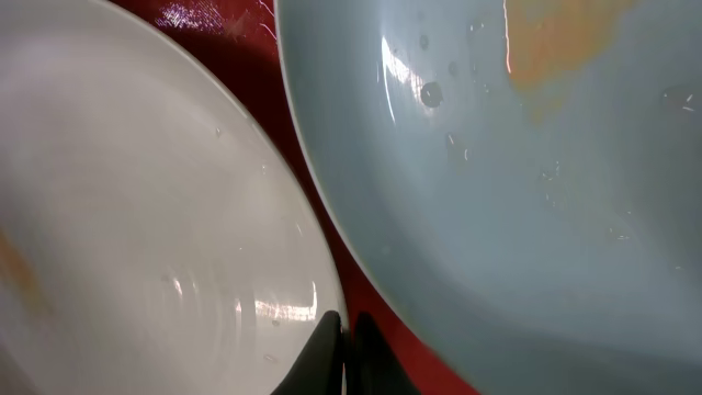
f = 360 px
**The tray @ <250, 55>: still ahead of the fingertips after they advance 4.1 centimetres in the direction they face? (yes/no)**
no

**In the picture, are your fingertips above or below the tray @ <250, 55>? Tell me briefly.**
In the picture, the fingertips are below the tray @ <250, 55>.

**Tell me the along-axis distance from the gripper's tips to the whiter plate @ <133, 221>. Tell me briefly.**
2.9 centimetres ahead.

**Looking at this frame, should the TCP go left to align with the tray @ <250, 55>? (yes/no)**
yes

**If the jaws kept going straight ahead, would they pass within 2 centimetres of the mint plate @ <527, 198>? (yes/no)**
no

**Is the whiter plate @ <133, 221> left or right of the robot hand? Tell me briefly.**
Left for the whiter plate @ <133, 221>.

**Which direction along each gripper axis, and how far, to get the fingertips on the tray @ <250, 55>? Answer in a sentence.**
It's 2.6 centimetres to the left, 6.6 centimetres up and 3.0 centimetres forward.

